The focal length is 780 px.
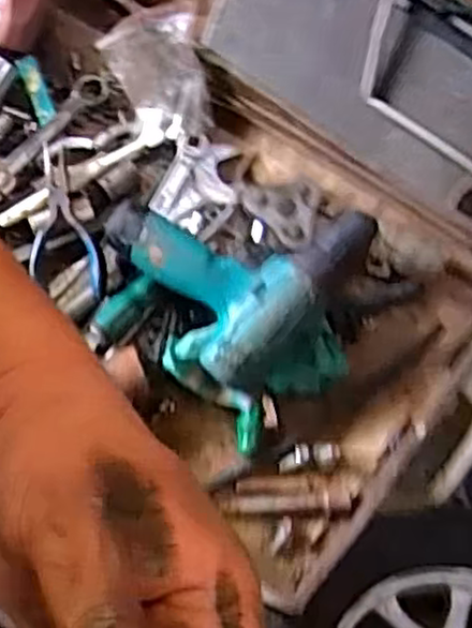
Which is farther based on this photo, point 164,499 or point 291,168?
point 291,168

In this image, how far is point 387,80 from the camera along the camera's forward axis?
1044mm

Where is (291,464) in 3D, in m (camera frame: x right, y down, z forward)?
(0.045, 0.130, 0.687)

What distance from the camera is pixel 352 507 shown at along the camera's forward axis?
2.188ft

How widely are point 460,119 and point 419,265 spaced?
1.245ft

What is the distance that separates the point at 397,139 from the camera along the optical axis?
107.7cm

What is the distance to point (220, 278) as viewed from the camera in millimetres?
682

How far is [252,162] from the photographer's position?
2.508 feet

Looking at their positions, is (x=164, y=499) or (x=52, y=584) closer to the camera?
(x=52, y=584)

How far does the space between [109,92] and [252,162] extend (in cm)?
16.9

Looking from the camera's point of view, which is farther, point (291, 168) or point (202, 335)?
point (291, 168)

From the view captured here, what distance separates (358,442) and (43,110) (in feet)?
1.46

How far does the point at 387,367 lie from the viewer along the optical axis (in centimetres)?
73.2

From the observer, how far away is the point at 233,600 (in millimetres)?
225

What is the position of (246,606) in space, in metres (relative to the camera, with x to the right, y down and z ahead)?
(0.002, 0.083, 0.226)

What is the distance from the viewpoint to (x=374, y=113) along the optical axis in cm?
107.5

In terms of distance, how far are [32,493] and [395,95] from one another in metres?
0.93

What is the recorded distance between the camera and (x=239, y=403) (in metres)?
0.69

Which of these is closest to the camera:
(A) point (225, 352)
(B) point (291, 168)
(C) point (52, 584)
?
(C) point (52, 584)

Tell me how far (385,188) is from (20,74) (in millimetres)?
383

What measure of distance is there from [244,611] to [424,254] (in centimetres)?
54.6

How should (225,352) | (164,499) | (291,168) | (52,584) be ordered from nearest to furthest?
1. (52,584)
2. (164,499)
3. (225,352)
4. (291,168)

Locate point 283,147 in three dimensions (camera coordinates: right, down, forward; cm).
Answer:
(4.4, -16.4, 77.6)
